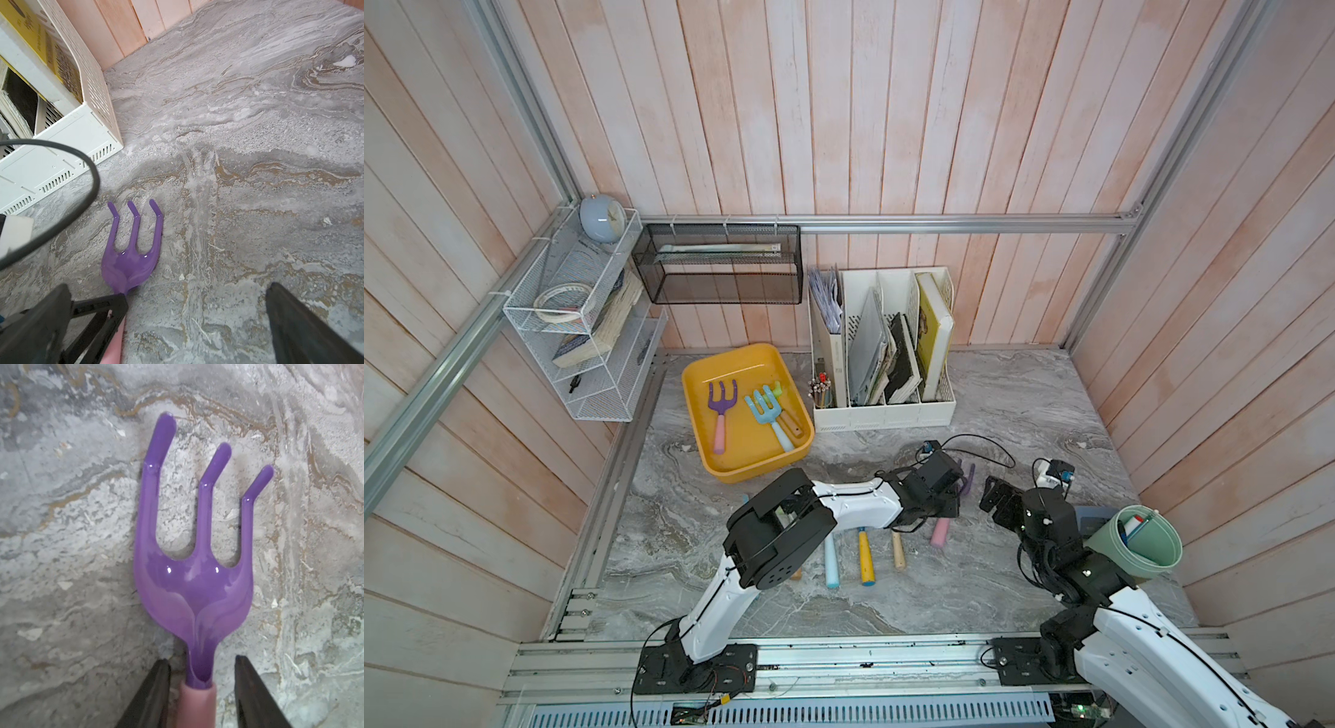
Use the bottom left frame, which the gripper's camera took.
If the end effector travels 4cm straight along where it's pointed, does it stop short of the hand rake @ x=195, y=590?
no

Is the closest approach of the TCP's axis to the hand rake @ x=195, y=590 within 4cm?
yes

